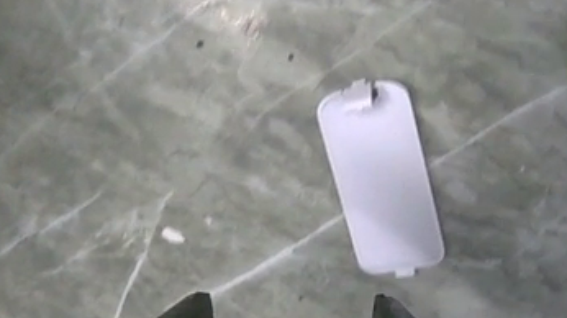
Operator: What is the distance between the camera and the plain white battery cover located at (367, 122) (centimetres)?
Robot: 18.8
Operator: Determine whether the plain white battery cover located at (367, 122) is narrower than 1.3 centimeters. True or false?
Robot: False
